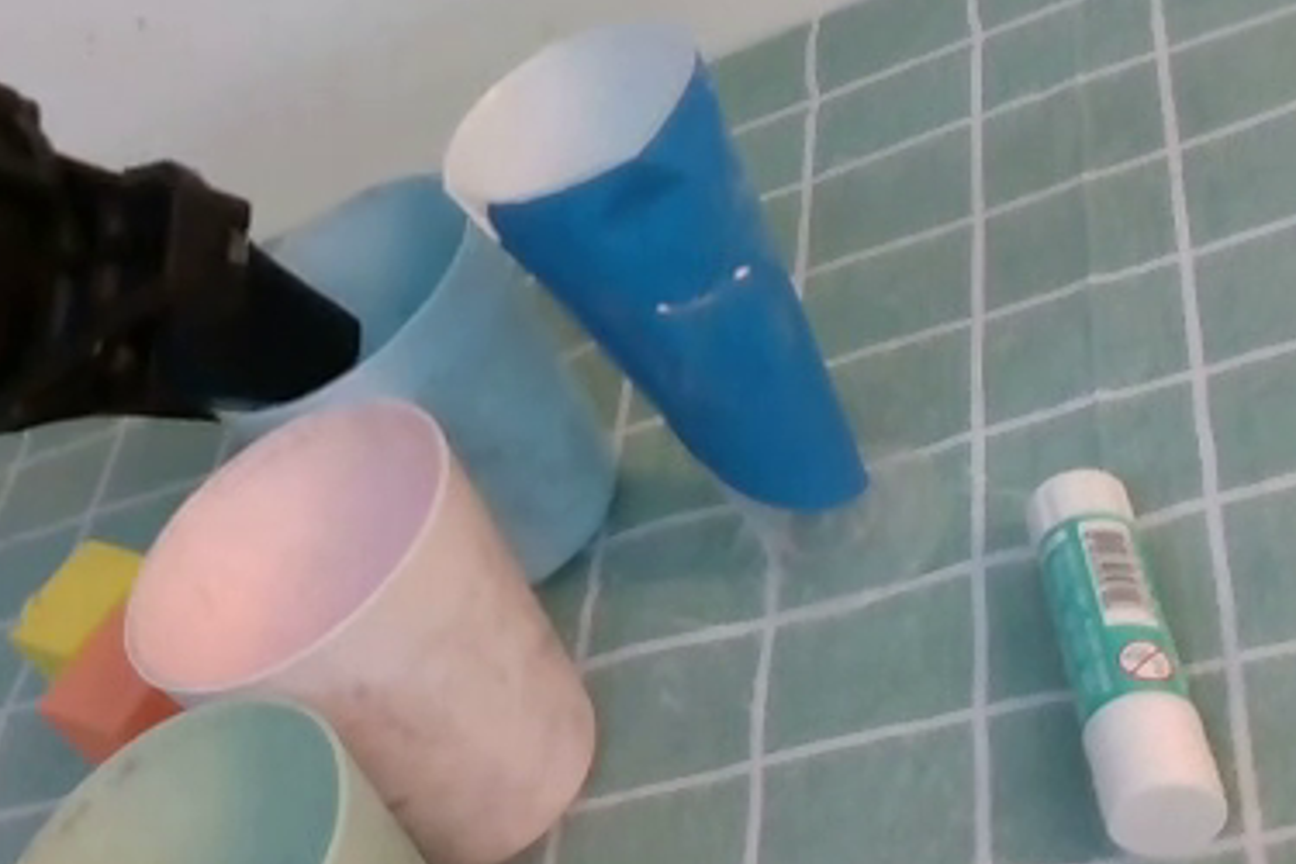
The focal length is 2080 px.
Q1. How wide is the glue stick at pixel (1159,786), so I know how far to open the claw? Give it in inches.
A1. Around 0.7 inches across.

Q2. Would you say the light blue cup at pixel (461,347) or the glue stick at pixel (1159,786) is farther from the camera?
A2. I'd go with the light blue cup.

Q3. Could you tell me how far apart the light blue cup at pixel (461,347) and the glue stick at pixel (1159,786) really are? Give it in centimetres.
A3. I'd say 17.6 centimetres.

